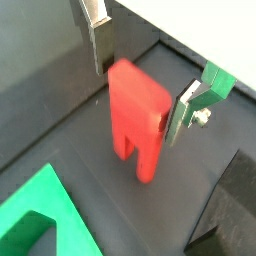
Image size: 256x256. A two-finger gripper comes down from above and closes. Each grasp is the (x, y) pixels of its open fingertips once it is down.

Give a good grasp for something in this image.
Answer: [[99, 101], [177, 131]]

